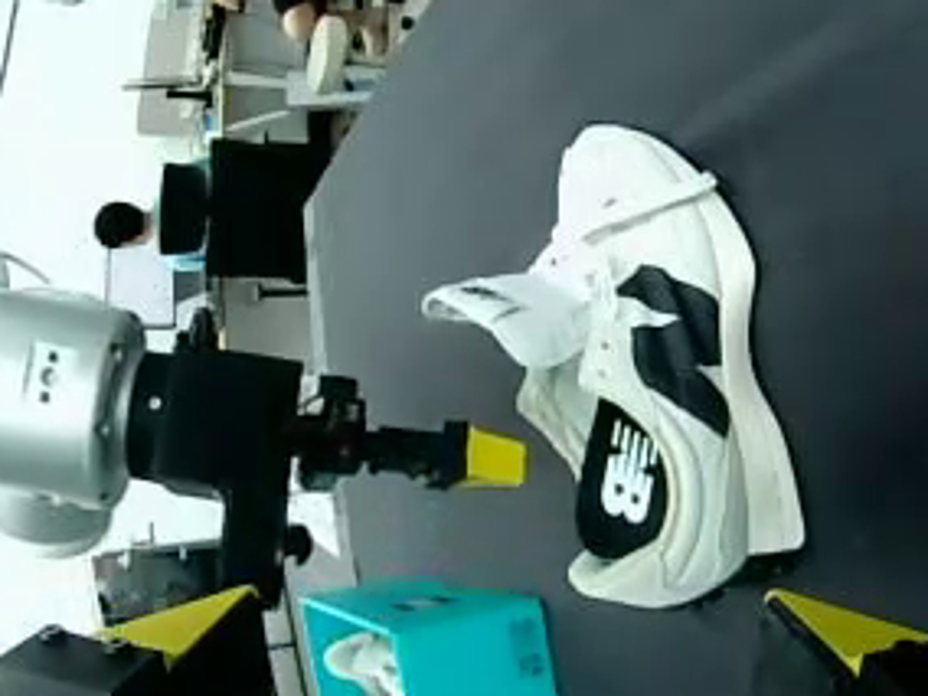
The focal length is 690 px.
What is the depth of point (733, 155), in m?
0.380
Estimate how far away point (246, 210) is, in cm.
206.5
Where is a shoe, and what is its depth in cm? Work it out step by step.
Position in the image: (625, 325)
Opposite edges: (560, 226), (742, 566)
Size in the image = √((742 - 560)² + (566 - 226)²) = 386 px
Actual size ≈ 21.3 cm
Depth = focal length × actual size / size in the image = 690 × 21.3 / 386 = 38.1 cm
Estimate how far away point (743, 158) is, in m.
0.374
